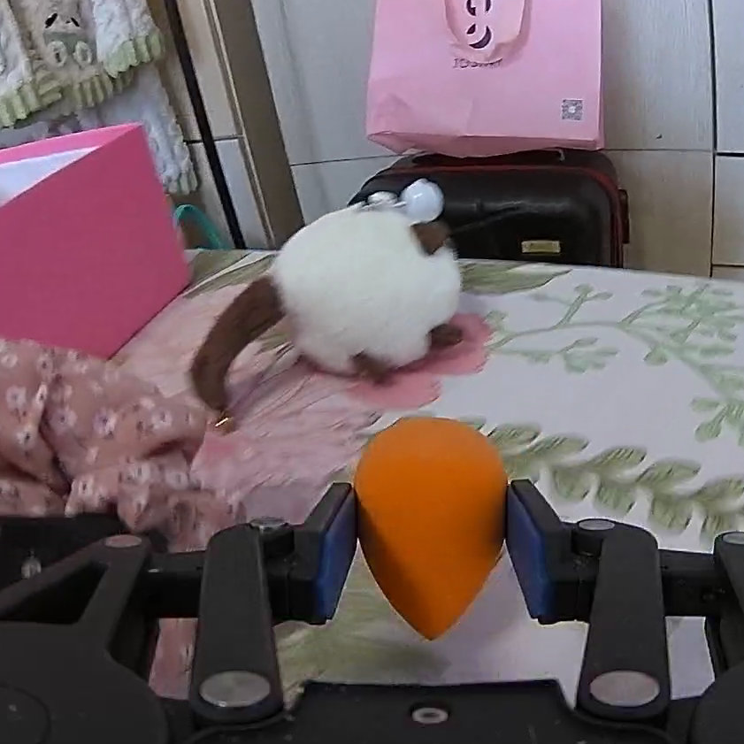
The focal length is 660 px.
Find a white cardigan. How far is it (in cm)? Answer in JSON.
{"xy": [2, 4], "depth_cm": 81.4}
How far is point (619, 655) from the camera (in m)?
0.064
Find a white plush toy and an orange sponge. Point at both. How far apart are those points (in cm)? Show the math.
White plush toy: pixel (365, 284), depth ≈ 26.9 cm
Orange sponge: pixel (429, 483), depth ≈ 13.0 cm
Gap in the image plane ≈ 5.9 cm
Depth gap = 26.9 - 13.0 = 13.9 cm
Distance = √(gap in the image plane² + depth gap²) = √(5.9² + 13.9²) = 15.1 cm
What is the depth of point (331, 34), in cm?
94.3
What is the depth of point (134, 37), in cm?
100.5
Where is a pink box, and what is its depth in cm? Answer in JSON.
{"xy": [51, 240], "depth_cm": 29.8}
